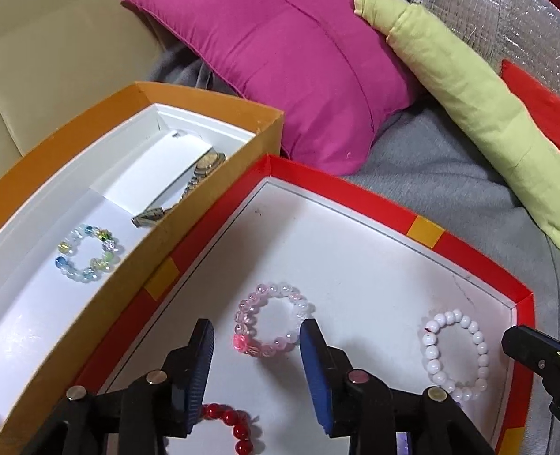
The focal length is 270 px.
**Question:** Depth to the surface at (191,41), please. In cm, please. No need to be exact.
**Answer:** 23 cm

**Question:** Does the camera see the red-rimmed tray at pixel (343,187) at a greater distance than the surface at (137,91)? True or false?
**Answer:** false

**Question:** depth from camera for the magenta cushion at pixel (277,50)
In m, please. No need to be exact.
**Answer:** 0.22 m

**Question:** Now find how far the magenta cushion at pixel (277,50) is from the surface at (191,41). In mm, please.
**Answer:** 96 mm

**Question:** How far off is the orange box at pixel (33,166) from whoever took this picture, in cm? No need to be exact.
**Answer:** 17 cm

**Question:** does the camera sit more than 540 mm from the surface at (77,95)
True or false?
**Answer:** false

